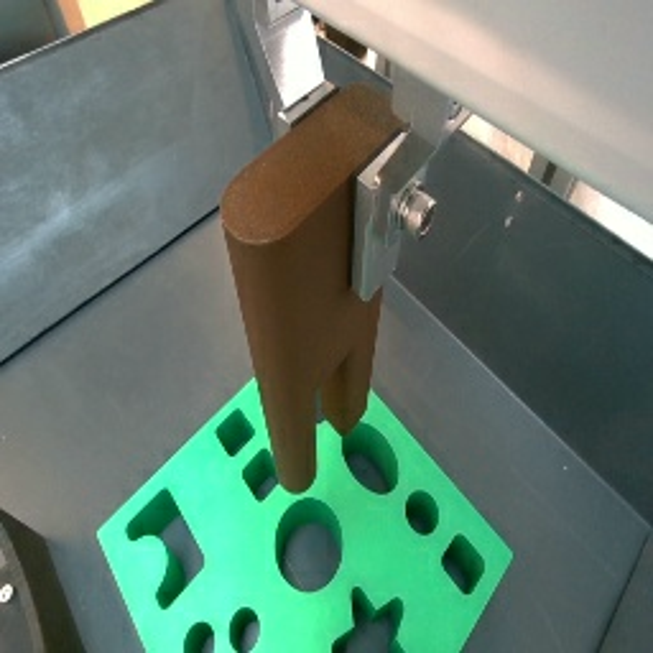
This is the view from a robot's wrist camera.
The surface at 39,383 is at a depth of 0.427 m.
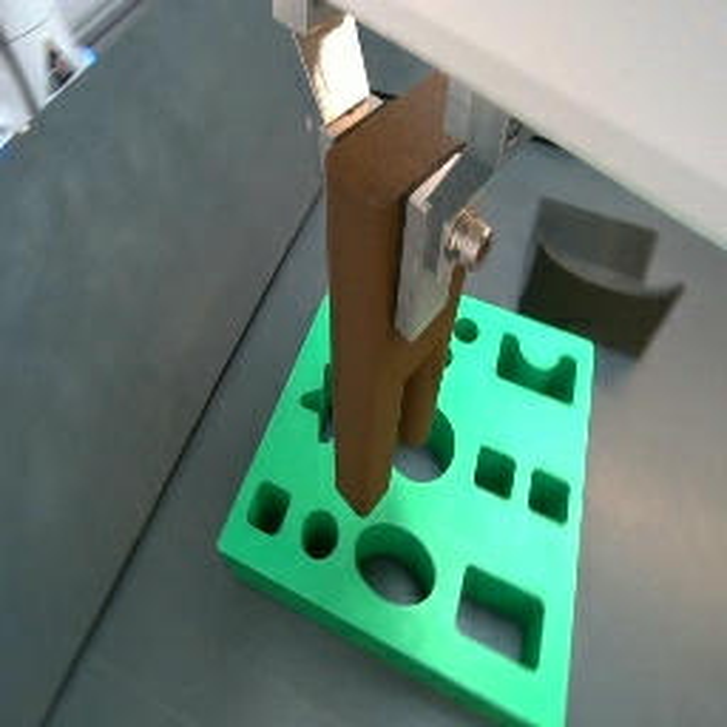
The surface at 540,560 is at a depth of 0.295 m.
